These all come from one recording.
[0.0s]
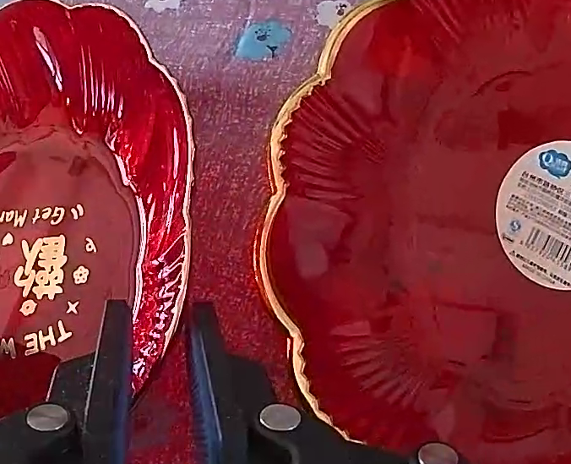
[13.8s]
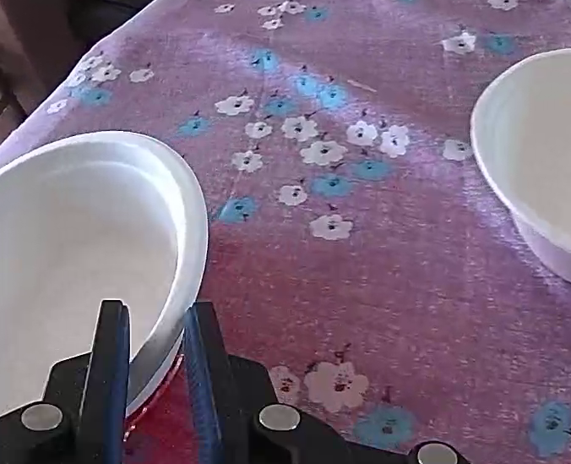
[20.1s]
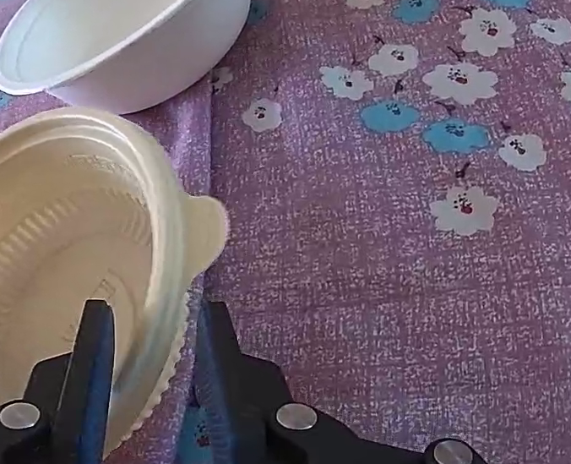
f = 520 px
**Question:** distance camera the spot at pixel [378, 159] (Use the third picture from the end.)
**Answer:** ~152 mm

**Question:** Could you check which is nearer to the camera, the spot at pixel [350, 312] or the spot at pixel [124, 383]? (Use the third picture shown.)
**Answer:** the spot at pixel [124, 383]

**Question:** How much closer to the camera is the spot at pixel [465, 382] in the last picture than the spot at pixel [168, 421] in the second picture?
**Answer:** 75 mm

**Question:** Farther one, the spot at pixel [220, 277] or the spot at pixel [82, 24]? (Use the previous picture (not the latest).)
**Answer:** the spot at pixel [82, 24]

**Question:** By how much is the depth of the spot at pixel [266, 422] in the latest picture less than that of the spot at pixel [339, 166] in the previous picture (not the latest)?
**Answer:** 216 mm

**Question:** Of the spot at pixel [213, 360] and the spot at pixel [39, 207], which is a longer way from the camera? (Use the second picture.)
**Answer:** the spot at pixel [39, 207]

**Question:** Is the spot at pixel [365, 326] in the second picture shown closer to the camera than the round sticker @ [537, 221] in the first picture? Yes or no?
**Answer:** no

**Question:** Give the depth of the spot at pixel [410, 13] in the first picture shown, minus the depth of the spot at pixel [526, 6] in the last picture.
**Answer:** -37 mm

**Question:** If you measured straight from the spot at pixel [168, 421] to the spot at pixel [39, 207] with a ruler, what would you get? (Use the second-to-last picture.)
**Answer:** ~107 mm

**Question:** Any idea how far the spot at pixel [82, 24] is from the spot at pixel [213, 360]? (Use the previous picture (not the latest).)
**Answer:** ~1469 mm

